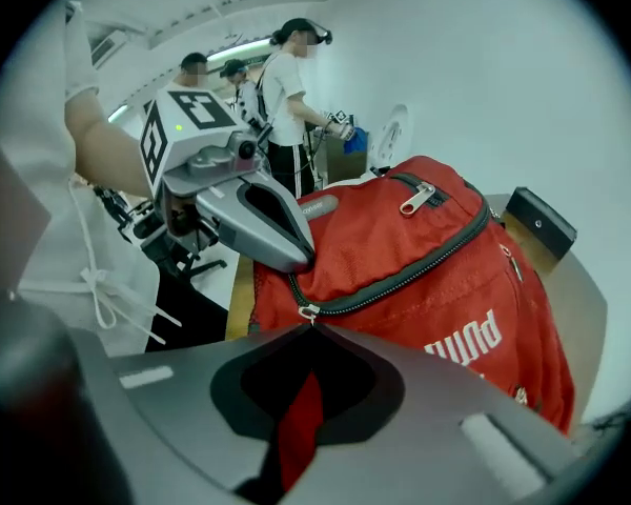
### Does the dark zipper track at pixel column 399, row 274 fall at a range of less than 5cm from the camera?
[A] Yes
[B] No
[B]

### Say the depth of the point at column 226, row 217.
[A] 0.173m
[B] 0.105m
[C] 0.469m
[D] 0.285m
[B]

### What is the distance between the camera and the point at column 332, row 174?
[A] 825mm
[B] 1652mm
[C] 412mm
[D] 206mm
[B]

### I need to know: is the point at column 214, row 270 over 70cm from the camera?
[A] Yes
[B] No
[A]

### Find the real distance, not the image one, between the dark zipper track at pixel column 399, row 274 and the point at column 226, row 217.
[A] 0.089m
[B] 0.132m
[B]

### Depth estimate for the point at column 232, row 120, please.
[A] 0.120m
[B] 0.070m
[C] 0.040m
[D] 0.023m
[A]

